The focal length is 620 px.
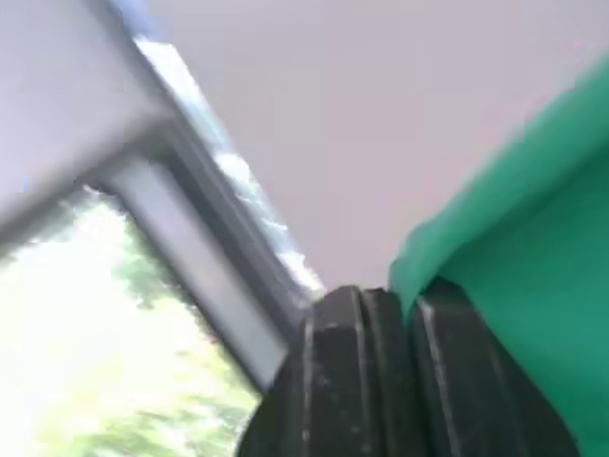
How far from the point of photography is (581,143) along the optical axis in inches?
3.27

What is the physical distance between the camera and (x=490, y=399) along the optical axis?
6.5cm

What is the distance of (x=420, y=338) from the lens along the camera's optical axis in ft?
0.242

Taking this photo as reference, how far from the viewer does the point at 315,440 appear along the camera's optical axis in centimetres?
6.0

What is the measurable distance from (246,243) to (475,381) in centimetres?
61.3

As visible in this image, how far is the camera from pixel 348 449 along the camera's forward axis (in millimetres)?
59

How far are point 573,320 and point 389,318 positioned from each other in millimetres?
35

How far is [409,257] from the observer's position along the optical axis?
0.087 metres

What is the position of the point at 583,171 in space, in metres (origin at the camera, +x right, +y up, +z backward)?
(0.041, 0.008, -0.089)

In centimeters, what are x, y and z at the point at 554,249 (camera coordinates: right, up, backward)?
(3.8, -0.3, -9.3)

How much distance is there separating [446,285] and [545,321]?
2.3 centimetres

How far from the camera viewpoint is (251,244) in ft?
2.218

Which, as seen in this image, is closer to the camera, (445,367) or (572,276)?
(445,367)

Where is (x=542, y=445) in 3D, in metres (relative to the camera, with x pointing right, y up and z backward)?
(0.024, -0.022, -0.061)

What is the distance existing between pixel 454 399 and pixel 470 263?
0.031 metres

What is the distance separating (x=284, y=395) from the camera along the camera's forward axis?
0.221ft

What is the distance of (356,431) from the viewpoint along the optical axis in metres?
0.060
